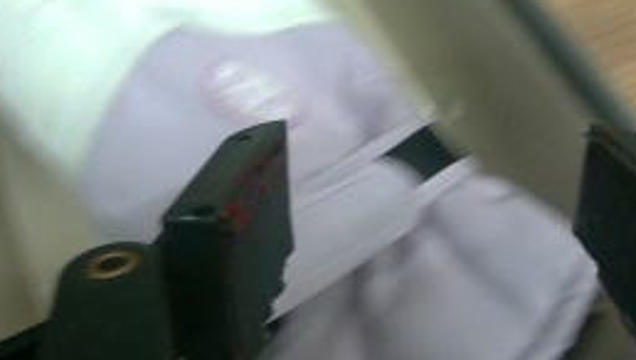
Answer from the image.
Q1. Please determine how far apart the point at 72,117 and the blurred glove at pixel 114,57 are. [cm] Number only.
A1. 2.0

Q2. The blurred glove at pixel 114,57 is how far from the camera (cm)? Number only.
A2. 14.9

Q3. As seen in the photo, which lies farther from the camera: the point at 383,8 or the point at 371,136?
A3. point at 383,8

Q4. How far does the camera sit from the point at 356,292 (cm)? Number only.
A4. 12.7

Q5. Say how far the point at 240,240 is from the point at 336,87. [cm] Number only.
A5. 10.4

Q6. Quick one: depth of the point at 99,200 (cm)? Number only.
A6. 13.7

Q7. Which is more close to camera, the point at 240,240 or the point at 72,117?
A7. point at 240,240

